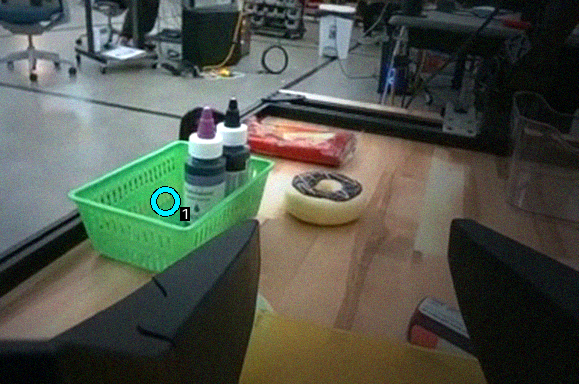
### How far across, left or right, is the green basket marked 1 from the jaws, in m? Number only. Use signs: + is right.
-0.158

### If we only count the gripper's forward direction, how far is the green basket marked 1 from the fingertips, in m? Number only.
0.345

